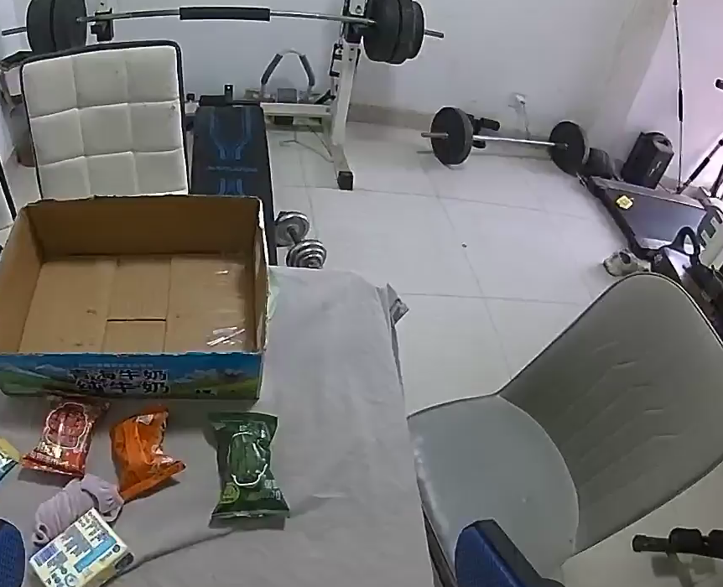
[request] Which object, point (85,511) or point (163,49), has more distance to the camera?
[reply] point (163,49)
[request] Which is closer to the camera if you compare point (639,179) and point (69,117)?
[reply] point (69,117)
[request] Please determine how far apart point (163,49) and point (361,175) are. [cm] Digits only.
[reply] 126.4
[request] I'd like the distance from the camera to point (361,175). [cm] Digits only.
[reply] 222.7
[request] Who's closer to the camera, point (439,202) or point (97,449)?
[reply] point (97,449)
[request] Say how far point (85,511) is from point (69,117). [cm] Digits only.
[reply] 98.8
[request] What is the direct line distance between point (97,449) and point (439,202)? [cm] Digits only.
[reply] 190.8
